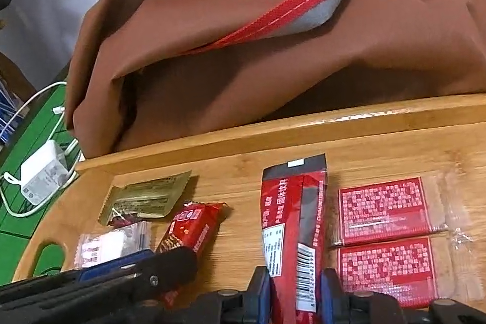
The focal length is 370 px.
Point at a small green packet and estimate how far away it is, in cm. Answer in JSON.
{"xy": [144, 200], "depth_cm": 24.2}
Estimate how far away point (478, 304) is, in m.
0.151
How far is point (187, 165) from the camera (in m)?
0.268
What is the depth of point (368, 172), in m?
0.216
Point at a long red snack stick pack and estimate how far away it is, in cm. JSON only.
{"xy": [293, 187], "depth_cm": 17.9}
